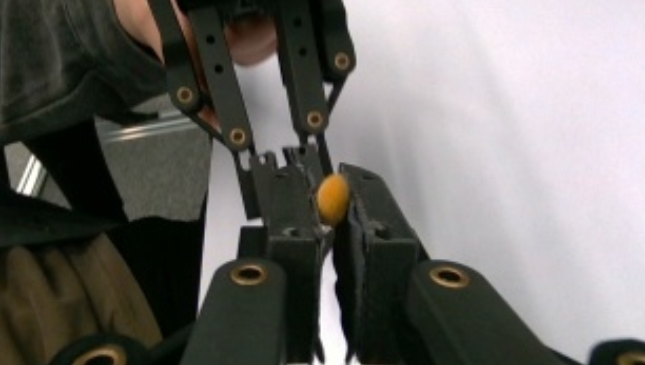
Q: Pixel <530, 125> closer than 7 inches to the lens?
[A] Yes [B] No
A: [B]
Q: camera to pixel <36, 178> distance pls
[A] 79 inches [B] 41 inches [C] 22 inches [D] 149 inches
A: [B]
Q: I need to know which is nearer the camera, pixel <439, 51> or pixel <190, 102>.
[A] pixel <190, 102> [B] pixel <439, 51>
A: [A]
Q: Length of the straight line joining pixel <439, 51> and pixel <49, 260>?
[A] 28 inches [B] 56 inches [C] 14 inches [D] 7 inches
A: [C]
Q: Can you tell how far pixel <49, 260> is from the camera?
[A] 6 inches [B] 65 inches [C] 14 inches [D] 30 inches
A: [C]
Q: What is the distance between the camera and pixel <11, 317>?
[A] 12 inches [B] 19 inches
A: [A]
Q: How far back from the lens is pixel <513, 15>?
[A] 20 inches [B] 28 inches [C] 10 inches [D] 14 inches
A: [D]
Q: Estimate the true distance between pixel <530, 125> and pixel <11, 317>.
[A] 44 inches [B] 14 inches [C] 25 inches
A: [B]
